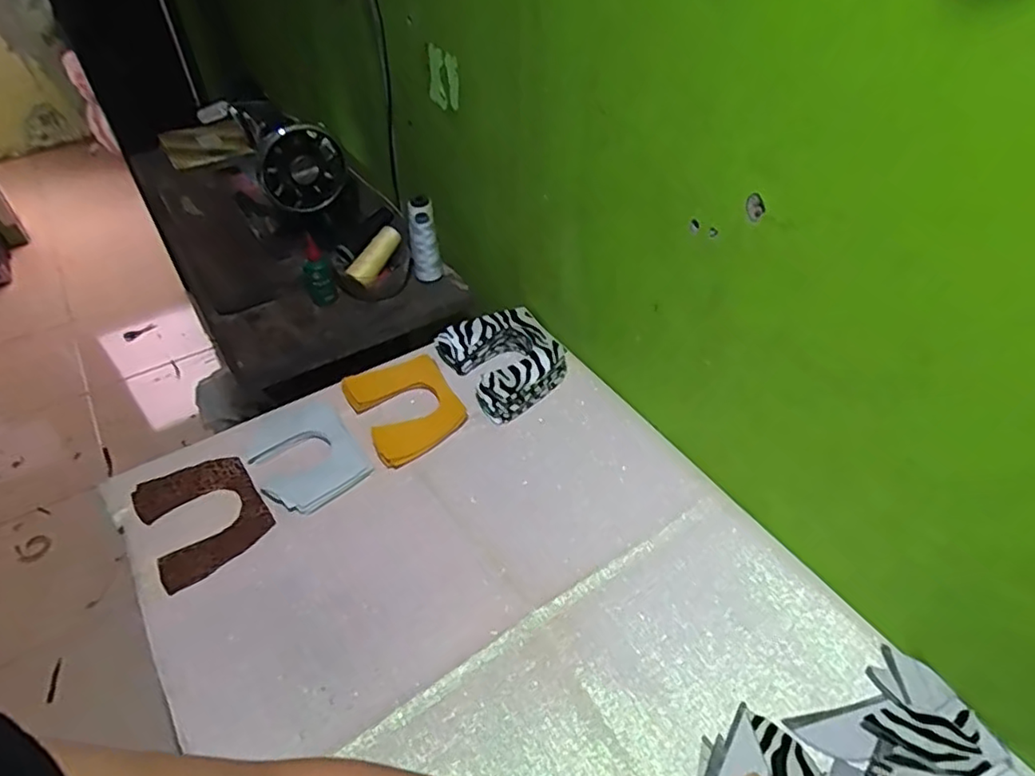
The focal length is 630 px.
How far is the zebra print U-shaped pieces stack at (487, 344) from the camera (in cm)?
86.5
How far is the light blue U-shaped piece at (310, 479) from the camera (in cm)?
76.9
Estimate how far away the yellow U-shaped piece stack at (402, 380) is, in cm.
82.1
